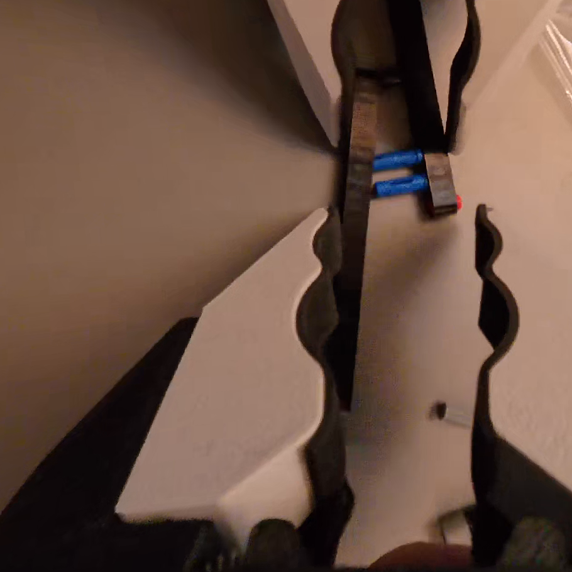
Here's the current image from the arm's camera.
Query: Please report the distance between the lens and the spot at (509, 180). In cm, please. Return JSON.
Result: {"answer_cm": 15.3}
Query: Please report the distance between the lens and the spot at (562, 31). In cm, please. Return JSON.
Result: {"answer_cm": 14.9}
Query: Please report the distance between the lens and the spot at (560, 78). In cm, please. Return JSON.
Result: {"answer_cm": 15.0}
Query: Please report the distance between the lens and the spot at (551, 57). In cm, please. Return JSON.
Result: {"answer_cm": 15.0}
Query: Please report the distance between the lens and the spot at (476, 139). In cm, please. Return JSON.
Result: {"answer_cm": 15.3}
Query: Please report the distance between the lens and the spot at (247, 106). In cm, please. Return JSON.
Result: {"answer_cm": 15.5}
